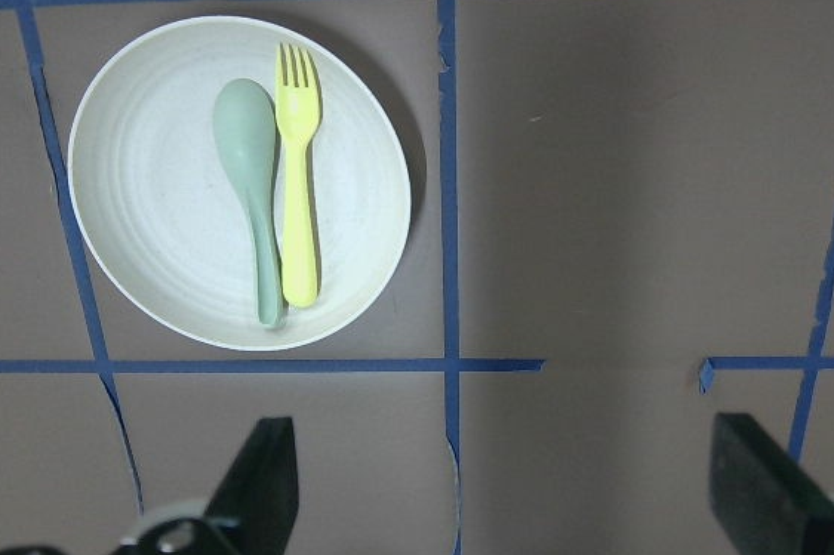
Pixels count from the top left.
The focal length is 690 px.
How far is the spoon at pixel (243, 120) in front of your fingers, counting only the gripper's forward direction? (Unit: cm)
Roughly 25.1 cm.

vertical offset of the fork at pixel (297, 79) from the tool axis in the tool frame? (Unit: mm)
Up by 92 mm.

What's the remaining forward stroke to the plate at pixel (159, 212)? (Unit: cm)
Roughly 26.9 cm.

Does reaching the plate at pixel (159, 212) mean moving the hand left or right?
Left.

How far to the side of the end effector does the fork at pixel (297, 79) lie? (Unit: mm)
Left by 104 mm.

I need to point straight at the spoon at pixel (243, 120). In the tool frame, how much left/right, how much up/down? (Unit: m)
Left by 0.135 m; up by 0.069 m.

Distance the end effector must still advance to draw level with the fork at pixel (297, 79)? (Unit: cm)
Roughly 25.0 cm.

